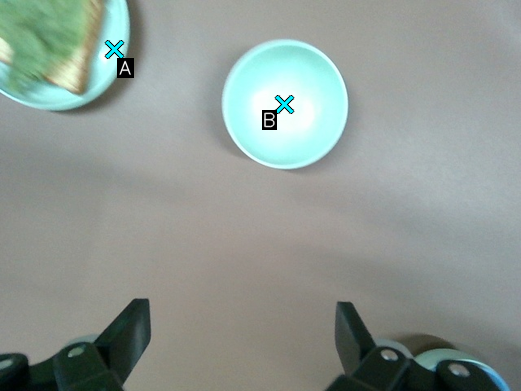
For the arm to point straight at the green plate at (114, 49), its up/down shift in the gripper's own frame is twenty-two centimetres up.
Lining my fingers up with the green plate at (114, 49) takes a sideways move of seventeen centimetres left.
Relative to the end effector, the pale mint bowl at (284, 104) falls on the right.
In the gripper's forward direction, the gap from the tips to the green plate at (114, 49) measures twenty-three centimetres.
